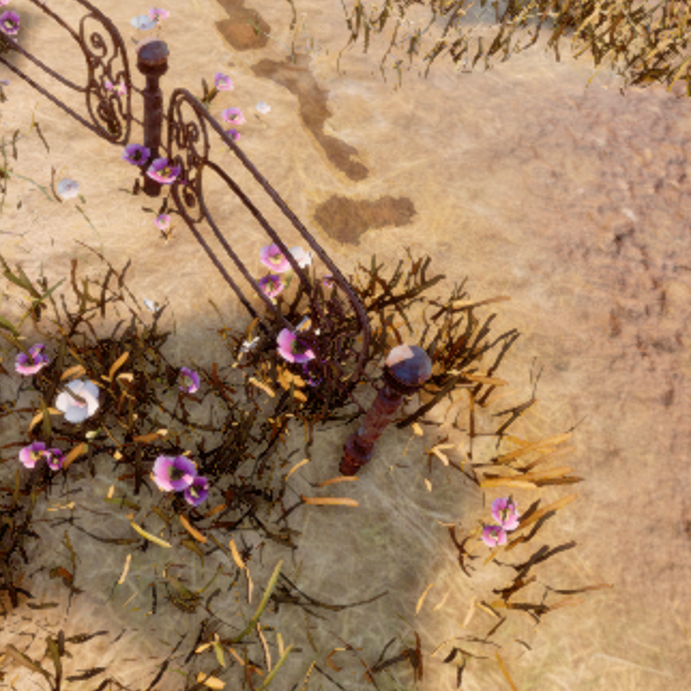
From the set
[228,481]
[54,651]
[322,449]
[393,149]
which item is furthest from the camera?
[393,149]

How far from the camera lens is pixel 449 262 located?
4170 millimetres

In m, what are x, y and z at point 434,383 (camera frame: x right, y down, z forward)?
(0.41, 0.19, 3.52)

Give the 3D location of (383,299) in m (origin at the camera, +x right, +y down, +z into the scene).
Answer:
(0.17, -0.23, 3.61)

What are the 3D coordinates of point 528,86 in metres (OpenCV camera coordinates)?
(1.30, -1.91, 5.38)

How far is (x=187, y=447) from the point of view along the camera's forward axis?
3.15 m

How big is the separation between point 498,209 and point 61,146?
2771 mm

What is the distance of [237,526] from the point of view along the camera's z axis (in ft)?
9.88

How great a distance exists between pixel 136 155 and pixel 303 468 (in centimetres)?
192

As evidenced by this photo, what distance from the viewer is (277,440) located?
10.8ft

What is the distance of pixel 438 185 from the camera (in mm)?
4531

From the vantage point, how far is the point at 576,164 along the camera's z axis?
5023mm

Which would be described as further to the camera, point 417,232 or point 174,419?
point 417,232

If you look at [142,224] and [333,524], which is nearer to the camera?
[333,524]

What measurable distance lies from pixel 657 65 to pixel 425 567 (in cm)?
461

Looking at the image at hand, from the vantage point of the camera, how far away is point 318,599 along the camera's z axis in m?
2.93

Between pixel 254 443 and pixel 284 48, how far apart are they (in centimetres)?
322

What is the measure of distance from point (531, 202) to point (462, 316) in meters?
1.43

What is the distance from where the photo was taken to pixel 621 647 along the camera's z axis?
3.13 meters

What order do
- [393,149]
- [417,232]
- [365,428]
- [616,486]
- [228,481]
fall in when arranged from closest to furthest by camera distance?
[365,428] < [228,481] < [616,486] < [417,232] < [393,149]

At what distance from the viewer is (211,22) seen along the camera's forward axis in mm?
5077

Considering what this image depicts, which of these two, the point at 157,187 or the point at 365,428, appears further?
the point at 157,187

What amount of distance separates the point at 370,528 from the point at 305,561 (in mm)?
339
